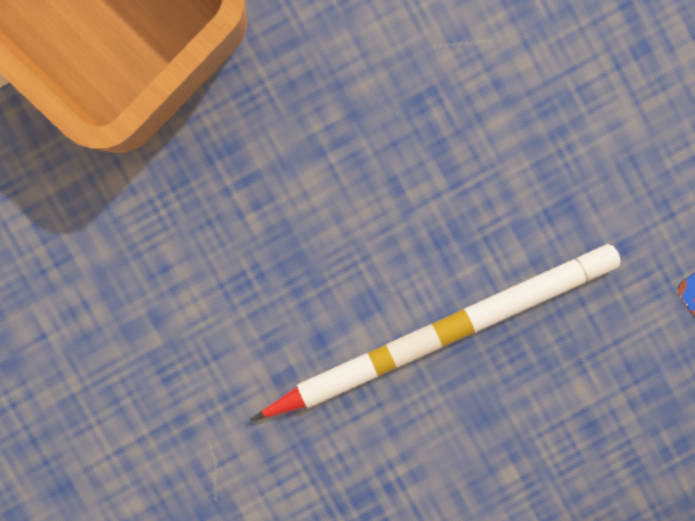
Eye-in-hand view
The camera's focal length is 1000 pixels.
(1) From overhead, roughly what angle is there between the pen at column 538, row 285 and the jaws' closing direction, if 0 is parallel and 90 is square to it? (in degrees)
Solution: 23
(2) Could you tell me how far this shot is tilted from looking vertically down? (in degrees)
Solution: 6
